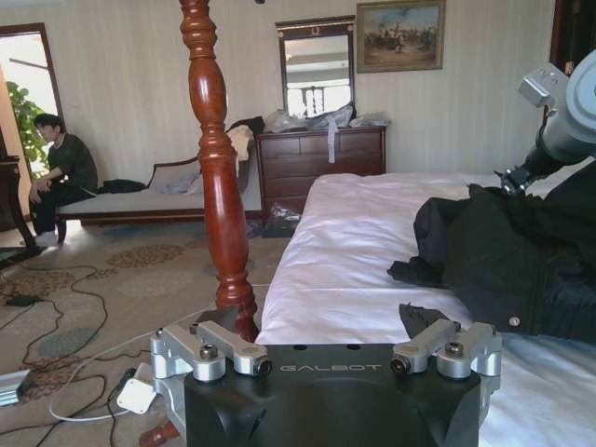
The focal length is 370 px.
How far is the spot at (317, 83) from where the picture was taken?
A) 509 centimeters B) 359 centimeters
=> B) 359 centimeters
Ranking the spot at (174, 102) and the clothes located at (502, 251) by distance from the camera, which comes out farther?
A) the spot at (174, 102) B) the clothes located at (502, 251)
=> A) the spot at (174, 102)
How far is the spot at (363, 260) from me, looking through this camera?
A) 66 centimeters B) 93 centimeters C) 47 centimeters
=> A) 66 centimeters
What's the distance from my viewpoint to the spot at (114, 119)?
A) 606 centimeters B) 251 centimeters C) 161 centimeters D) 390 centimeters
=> D) 390 centimeters
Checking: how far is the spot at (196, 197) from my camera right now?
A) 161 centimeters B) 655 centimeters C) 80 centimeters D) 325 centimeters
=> D) 325 centimeters
